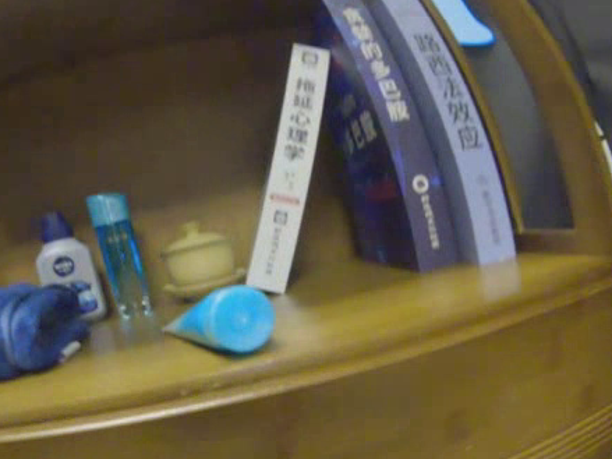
How far from the small beige lidded jar seen at (198,258) is the dark blue cap seen at (56,228)? Roughly is fine. Answer in a sentence. The segment joining the dark blue cap seen at (56,228) and the small beige lidded jar seen at (198,258) has a length of 17 centimetres.
Estimate the distance from the camera to the wooden countertop seen at (388,317). Roughly is fine. Answer in a sentence. The z-distance from the camera to the wooden countertop seen at (388,317) is 23 centimetres.
How far is the wooden countertop seen at (388,317) from the thin white book seen at (290,168)? Roughly is fine. Answer in a sentence. A straight line from the wooden countertop seen at (388,317) to the thin white book seen at (290,168) would be 20 centimetres long.
Give the depth of the thin white book seen at (290,168) relative to the camera. Roughly is fine. Answer in a sentence. From the lens, the thin white book seen at (290,168) is about 39 centimetres away.
Along the viewing direction, how far away is the surface at (134,91)? Roughly is fine. Answer in a sentence. Measured from the camera, the surface at (134,91) is 54 centimetres away.
Taking depth into account, what's the distance between the surface at (269,103) and the surface at (172,226)? Roughly is fine. Answer in a sentence. Going straight from the surface at (269,103) to the surface at (172,226) covers 22 centimetres.
How far away does the dark blue cap seen at (56,228) sit from the point where this was shot? Roughly is fine. Answer in a sentence. The scene depth at the dark blue cap seen at (56,228) is 44 centimetres.
